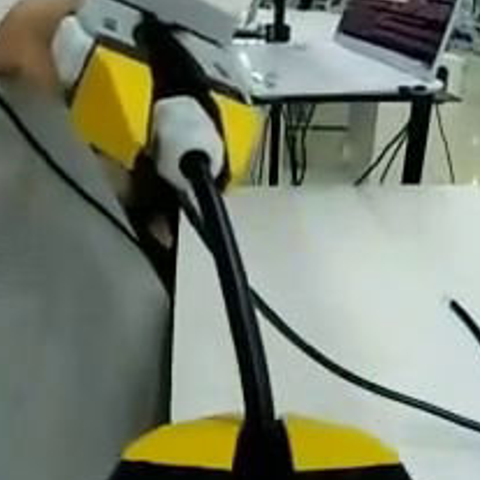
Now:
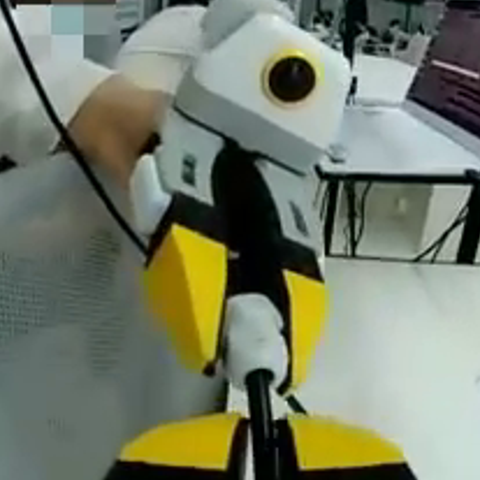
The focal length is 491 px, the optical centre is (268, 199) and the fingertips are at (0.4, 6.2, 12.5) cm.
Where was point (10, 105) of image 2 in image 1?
out of view
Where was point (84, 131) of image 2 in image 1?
[4, 47]
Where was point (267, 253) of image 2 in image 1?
[192, 85]
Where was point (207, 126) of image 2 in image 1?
[125, 1]
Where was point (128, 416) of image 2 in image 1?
[76, 358]
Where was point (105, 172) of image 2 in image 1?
[27, 88]
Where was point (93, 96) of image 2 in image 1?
[12, 13]
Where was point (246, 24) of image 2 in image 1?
out of view
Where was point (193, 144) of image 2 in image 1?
[113, 13]
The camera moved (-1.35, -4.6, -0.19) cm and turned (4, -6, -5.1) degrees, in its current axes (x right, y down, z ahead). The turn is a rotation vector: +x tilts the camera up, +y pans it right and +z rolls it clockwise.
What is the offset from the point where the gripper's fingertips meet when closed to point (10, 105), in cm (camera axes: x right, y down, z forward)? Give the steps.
Match in image 1: out of view, so can't triangulate
Depth by eye ≈ 28.6 cm
Right of the camera ≈ -16.9 cm
Down from the camera ≈ -6.2 cm
From the fingertips = (right, down, depth) - fingertips = (-16.9, -6.2, 28.6) - (0.4, 6.2, 12.5) = (-17.3, -12.4, 16.1) cm
Between the fingers? no
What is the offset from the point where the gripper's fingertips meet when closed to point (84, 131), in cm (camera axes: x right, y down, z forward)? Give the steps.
Match in image 1: (4, 47)
Lens distortion: too large to triangulate
Depth by eye ≈ 29.1 cm
Right of the camera ≈ -11.6 cm
Down from the camera ≈ -4.3 cm
From the fingertips = (right, down, depth) - fingertips = (-11.6, -4.3, 29.1) - (0.4, 6.2, 12.5) = (-12.0, -10.5, 16.6) cm
Between the fingers? no
